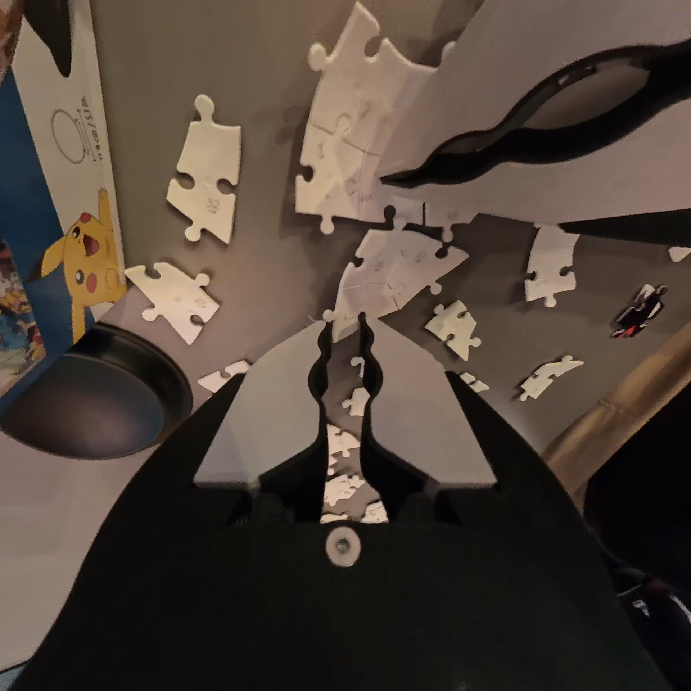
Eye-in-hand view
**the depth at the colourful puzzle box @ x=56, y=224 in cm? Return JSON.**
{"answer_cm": 7.8}

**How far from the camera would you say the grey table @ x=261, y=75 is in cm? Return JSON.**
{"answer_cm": 9.7}

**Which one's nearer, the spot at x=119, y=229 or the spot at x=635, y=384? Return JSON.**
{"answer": "spot at x=119, y=229"}

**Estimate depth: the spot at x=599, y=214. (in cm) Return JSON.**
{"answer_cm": 7.9}

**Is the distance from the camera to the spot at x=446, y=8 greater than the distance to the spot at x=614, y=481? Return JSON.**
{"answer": false}

